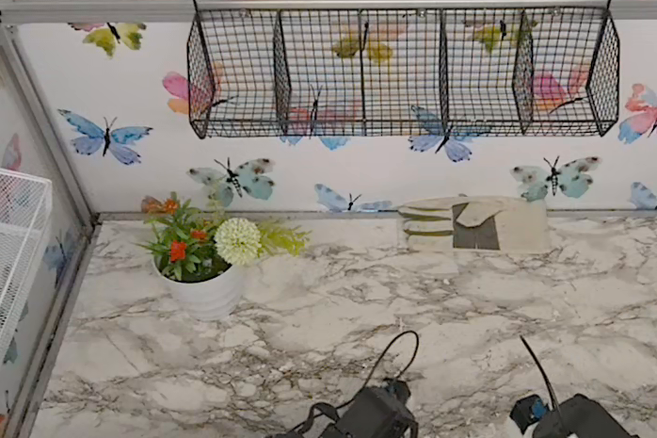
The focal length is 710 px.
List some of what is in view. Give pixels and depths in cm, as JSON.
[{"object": "white flower pot plant", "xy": [199, 254], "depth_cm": 98.7}, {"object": "black wire basket", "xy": [286, 56], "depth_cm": 99.4}]
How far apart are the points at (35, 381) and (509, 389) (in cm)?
71.8
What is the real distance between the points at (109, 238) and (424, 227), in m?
0.537
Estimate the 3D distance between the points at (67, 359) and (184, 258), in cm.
25.9
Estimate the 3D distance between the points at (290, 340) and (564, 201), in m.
0.550
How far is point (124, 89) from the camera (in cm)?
106.6
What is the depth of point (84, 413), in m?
0.994
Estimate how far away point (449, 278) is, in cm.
115.3
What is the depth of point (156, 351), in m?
1.062
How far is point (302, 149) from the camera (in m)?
1.168
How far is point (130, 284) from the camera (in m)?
1.152
